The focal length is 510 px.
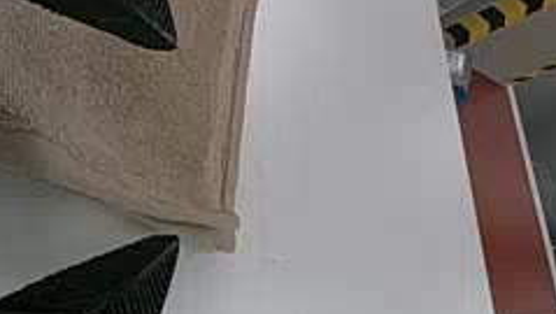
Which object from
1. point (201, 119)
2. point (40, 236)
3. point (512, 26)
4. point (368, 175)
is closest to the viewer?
point (40, 236)

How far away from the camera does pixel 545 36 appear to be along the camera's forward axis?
236.0cm

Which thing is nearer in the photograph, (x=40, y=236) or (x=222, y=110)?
(x=40, y=236)

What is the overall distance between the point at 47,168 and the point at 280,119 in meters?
0.151

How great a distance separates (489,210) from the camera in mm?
2329

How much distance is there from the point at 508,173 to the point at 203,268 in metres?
2.682

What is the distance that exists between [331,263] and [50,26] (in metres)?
0.207

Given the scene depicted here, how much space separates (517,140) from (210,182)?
296.7 cm

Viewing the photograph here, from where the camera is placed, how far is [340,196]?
0.358 meters

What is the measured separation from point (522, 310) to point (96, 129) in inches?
97.39

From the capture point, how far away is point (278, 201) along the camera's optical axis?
0.318 m

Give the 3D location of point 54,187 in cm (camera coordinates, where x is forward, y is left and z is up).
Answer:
(23.7, 9.5, -1.3)

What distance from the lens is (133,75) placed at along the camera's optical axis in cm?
27.1

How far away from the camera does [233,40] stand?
32.0 cm

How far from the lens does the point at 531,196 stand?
9.046 feet

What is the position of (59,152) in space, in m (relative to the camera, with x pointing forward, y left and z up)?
(0.234, 0.092, 0.002)

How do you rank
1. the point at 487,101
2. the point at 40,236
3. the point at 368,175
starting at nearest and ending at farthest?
the point at 40,236 → the point at 368,175 → the point at 487,101

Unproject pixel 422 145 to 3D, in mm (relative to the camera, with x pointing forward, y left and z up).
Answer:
(450, -133, 11)

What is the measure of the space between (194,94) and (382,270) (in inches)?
7.24

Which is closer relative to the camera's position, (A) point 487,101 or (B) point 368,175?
(B) point 368,175

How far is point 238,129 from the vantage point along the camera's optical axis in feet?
0.996

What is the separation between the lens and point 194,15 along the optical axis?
0.308 meters

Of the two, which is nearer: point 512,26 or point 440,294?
point 440,294
